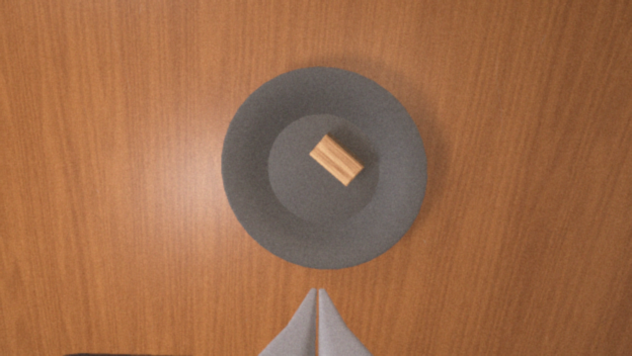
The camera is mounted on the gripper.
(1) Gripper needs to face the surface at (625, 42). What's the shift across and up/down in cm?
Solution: 23 cm right, 10 cm up
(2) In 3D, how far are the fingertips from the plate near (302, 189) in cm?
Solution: 21 cm
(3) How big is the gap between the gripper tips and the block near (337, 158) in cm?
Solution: 19 cm
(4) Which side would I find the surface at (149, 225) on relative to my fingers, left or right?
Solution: left
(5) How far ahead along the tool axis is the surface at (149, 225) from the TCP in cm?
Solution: 24 cm
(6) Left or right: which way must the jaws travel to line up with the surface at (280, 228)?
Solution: left
